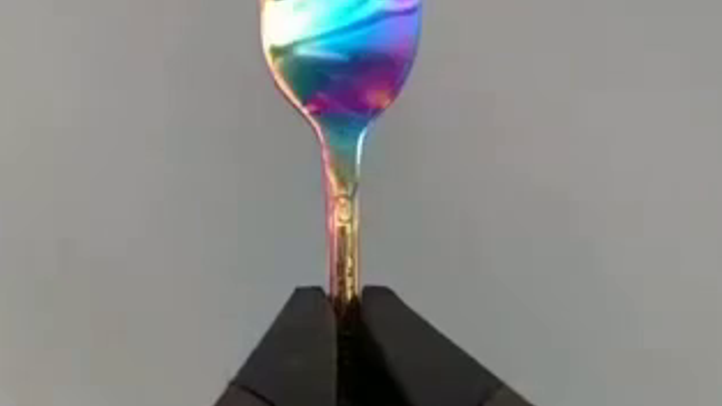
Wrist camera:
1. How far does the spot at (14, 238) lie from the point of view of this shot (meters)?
0.160
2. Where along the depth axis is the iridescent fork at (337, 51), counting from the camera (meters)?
0.107
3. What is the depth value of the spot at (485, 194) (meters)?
0.163
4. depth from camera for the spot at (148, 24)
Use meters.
0.157
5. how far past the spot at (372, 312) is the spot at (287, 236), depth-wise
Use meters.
0.068
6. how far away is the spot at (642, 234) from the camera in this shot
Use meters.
0.165
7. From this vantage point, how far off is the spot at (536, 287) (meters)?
0.165
